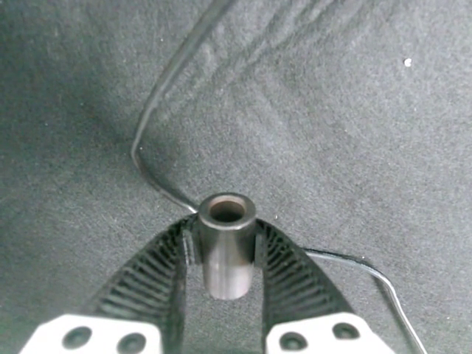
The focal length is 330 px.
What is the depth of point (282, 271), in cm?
10.0
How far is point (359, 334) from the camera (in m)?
0.07
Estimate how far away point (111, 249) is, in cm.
19.0
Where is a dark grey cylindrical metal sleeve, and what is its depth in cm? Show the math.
Position in the image: (226, 214)
Edge pixels: (226, 193), (226, 299)
Apparent size = 299 - 193 = 106 px
Actual size ~ 4.3 cm
Distance from the camera = focal length * actual size / apparent size = 330 * 4.3 / 106 = 13.4 cm
